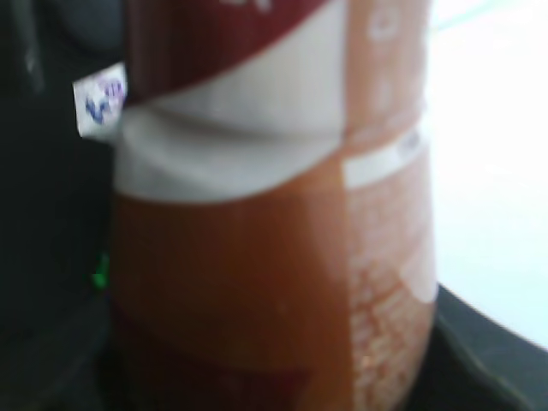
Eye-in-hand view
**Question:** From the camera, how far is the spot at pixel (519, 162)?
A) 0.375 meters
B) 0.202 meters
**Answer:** A

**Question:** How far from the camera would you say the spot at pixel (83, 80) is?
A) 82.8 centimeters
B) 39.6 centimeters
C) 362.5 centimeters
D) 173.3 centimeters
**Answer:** B

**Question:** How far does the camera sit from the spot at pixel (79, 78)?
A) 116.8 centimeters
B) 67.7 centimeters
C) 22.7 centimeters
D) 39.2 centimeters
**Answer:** D

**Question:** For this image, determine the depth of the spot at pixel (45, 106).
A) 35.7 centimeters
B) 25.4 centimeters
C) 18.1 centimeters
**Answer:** A

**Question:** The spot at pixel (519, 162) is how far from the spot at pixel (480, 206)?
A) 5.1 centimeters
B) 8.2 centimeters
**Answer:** A

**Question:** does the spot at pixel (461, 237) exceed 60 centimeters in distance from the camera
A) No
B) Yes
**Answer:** A

